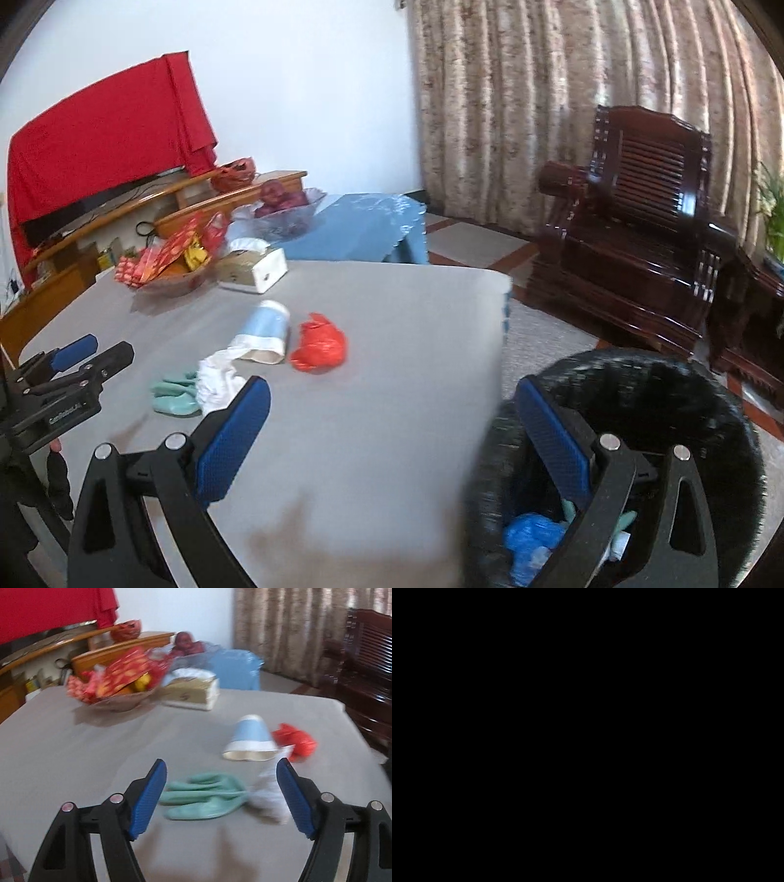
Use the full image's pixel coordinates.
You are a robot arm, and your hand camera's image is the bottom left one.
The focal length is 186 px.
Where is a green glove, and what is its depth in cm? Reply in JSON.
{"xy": [203, 797], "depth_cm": 21.9}
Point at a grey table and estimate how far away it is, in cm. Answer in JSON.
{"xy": [70, 747], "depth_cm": 30.0}
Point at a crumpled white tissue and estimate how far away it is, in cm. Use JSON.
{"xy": [269, 796], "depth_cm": 18.6}
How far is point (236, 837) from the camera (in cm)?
18.6
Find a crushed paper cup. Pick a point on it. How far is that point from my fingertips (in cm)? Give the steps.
Where the fingertips would meet: at (221, 760), depth ≈ 13.1 cm
Crushed paper cup: at (248, 740), depth ≈ 29.6 cm
Ahead = object depth - fingertip depth = 29.6 - 13.1 = 16.5 cm
Right of the fingertips ≈ 4.4 cm
Down from the fingertips ≈ 1.1 cm
Total distance = √(ahead² + right² + down²) = √(16.5² + 4.4² + 1.1²) = 17.1 cm
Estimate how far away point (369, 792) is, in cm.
21.5
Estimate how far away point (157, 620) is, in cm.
165.7
